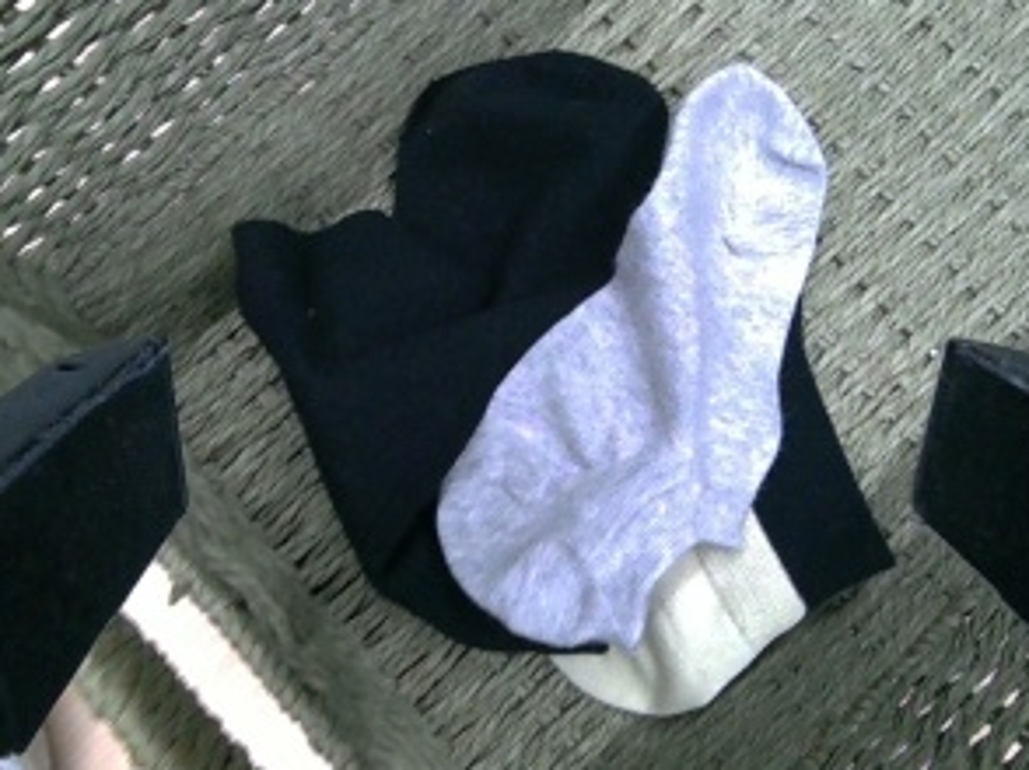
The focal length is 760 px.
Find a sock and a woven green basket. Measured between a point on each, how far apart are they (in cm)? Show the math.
Sock: pixel (607, 477), depth ≈ 18.1 cm
Woven green basket: pixel (43, 106), depth ≈ 17.5 cm
Offset in the image plane ≈ 15.8 cm
Depth offset = 18.1 - 17.5 = 0.6 cm
Distance = √(offset in the image plane² + depth offset²) = √(15.8² + 0.6²) = 15.8 cm
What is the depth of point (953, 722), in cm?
19.0
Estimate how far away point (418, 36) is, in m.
0.240
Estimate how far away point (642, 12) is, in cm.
24.2
